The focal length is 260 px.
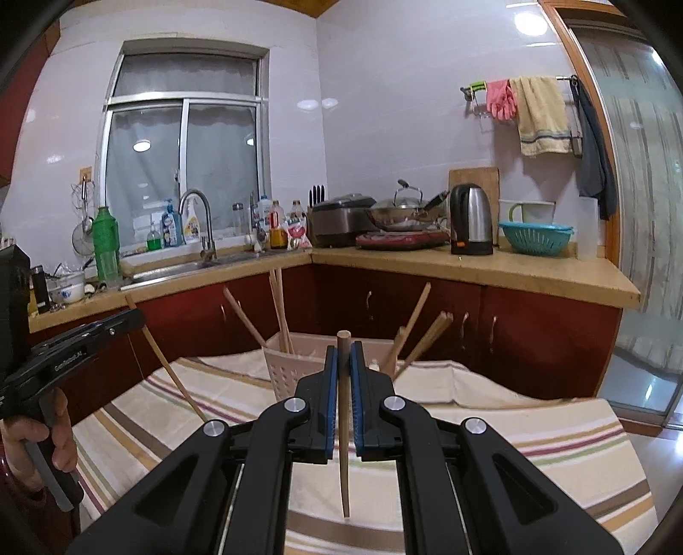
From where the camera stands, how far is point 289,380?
35.1 cm

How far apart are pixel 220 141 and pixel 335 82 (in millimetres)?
946

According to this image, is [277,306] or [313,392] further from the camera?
[277,306]

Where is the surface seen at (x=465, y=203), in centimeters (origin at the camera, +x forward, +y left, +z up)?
(70.8, -37.6, 26.0)

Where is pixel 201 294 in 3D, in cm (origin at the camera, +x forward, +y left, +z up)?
(81.3, 48.9, -2.3)

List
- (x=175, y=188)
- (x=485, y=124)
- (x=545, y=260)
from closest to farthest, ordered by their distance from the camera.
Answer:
(x=545, y=260), (x=485, y=124), (x=175, y=188)

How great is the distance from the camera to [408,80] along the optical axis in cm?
109.9

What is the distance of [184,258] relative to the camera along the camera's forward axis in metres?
1.232

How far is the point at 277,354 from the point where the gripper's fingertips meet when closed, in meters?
0.239

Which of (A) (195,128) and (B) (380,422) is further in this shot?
(A) (195,128)

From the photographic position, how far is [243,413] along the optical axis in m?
0.415

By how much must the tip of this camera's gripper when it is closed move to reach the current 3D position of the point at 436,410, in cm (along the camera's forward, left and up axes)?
(25.5, -15.5, -16.7)

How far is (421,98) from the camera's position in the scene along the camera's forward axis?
108.7 cm

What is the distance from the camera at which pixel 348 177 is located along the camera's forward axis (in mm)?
1637

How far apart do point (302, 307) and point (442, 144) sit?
40.98 inches

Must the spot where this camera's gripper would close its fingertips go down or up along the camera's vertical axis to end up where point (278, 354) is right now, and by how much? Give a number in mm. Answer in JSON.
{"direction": "down", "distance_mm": 54}

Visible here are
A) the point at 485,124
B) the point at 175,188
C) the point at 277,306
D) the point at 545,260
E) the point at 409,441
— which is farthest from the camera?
the point at 175,188

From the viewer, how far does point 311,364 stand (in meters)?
0.326

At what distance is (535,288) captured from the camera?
0.469 m

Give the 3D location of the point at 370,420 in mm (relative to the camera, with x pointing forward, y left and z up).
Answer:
(78, -9, -43)

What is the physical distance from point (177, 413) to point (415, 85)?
5.527 feet

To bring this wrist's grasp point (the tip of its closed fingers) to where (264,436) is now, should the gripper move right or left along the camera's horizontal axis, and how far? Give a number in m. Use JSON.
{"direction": "left", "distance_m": 0.024}

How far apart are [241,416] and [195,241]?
1.207 m

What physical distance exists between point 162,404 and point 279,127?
5.605 ft

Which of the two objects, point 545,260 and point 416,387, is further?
point 545,260

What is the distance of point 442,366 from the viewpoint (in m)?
0.545

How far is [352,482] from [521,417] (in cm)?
29.1
